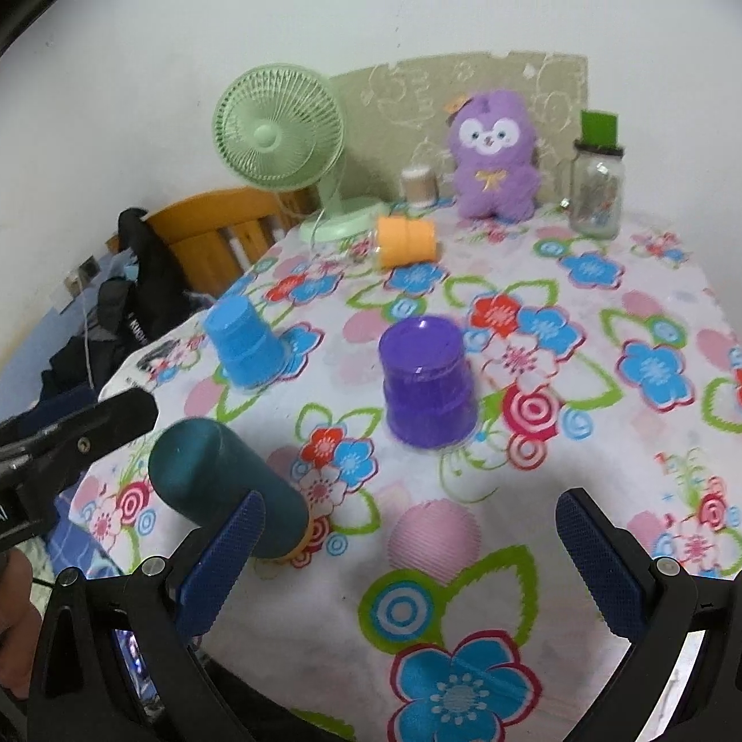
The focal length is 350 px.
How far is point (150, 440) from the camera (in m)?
0.318
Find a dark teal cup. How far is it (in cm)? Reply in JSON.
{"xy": [204, 470], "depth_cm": 14.6}
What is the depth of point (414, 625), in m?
0.176
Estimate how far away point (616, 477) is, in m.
0.211
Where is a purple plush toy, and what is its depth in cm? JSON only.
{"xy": [492, 132], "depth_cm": 41.2}
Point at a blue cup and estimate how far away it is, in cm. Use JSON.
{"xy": [255, 357], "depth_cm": 31.2}
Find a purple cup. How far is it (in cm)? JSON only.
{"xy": [429, 390], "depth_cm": 21.1}
